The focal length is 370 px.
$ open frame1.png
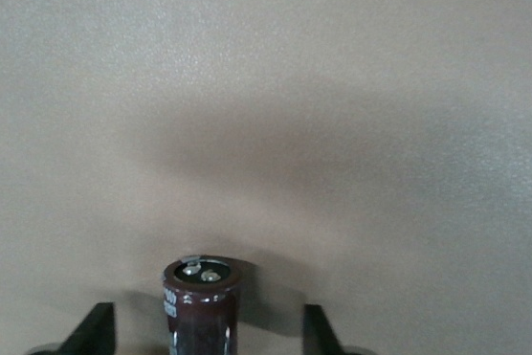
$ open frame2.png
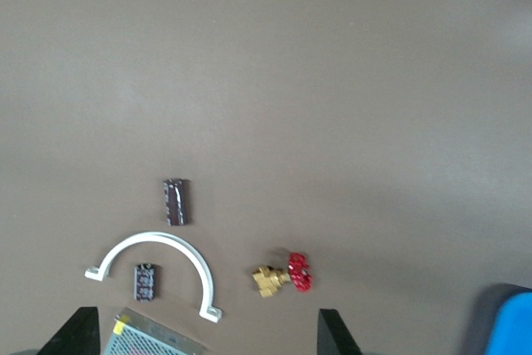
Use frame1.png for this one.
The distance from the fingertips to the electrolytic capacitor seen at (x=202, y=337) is 0.038 meters.
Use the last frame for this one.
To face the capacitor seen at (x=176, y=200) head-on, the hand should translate 0.064 meters to the left and 0.017 meters up.
